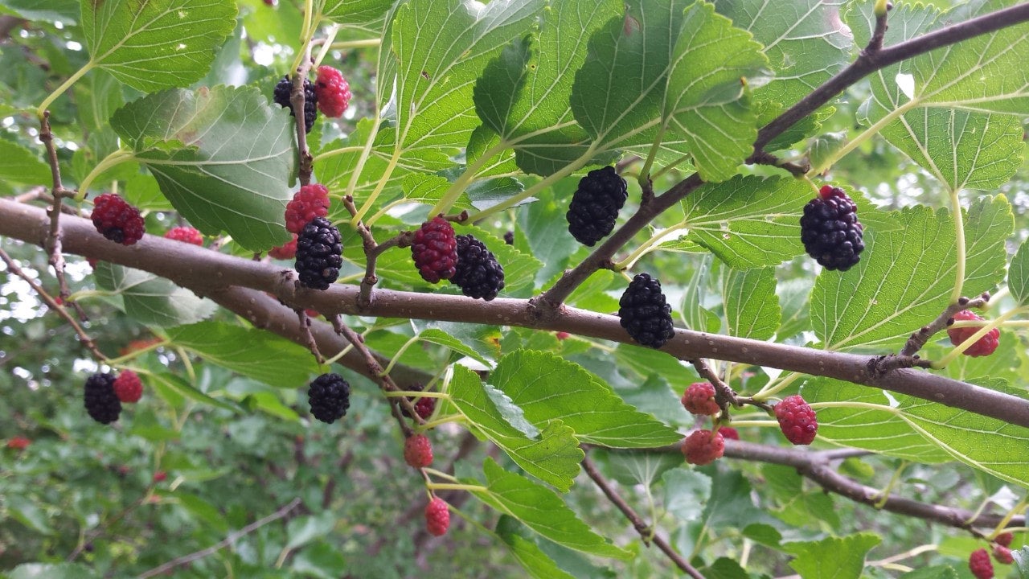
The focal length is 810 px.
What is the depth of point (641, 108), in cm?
18.7
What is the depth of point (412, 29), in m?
0.204
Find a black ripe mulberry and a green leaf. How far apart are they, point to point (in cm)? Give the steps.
Black ripe mulberry: pixel (833, 230), depth ≈ 19.2 cm
Green leaf: pixel (568, 398), depth ≈ 24.4 cm
Offset across the image ≈ 7.6 cm
Depth offset = 24.4 - 19.2 = 5.2 cm
Total distance = sqrt(offset across the image^2 + depth offset^2) = sqrt(7.6^2 + 5.2^2) = 9.2 cm
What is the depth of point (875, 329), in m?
0.247
